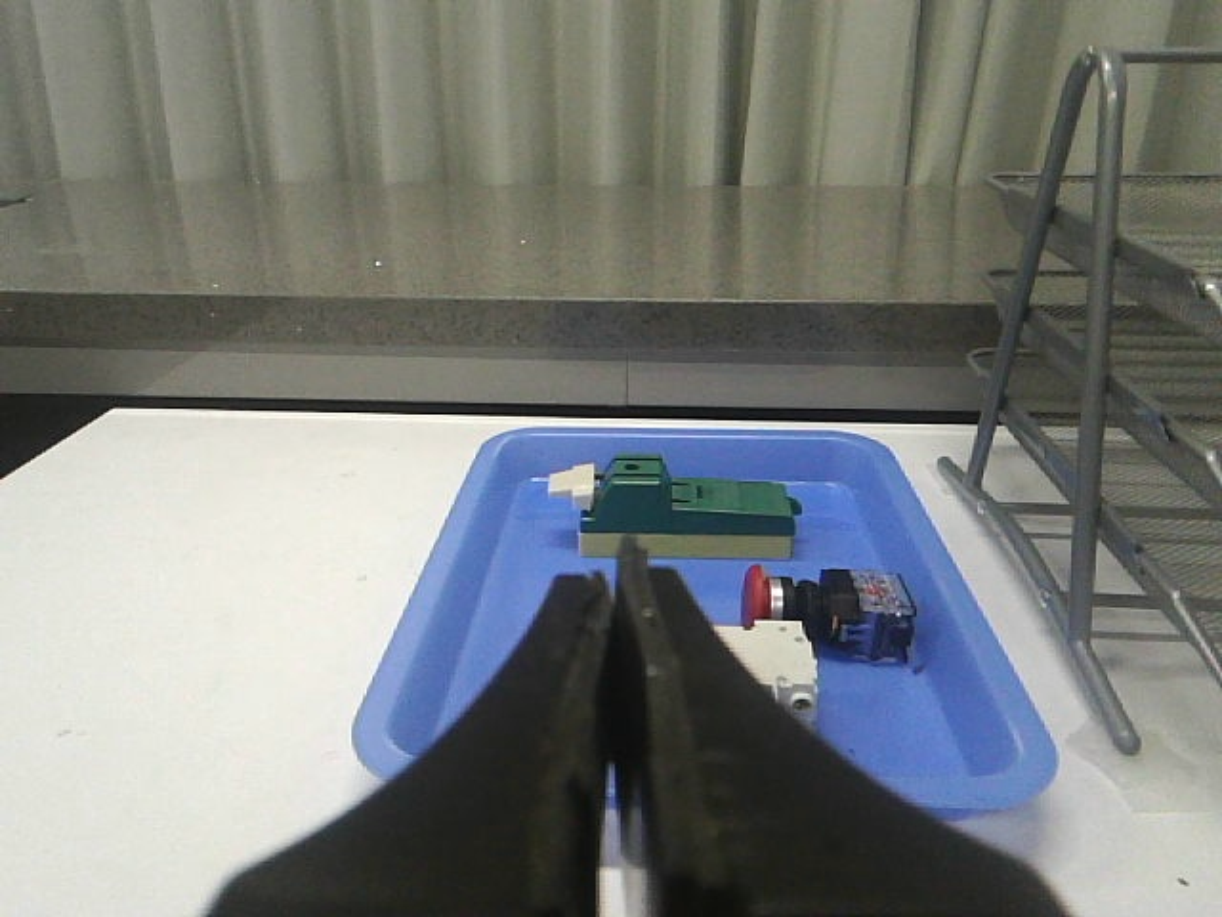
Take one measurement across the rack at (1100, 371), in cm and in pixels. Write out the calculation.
Physical size ≈ 27.6 cm
Edges: (1080, 54), (1080, 675)
Size in pixels = 675 - 54 = 621 px
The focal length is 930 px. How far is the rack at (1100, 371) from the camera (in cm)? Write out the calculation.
Distance from the camera = focal length × physical size / size in pixels = 930 × 27.6 / 621 = 41.3 cm
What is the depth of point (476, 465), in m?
0.584
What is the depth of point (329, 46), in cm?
120.3
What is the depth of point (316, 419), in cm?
72.9
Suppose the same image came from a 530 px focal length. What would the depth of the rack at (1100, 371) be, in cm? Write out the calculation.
Distance from the camera = focal length × physical size / size in pixels = 530 × 27.6 / 621 = 23.6 cm
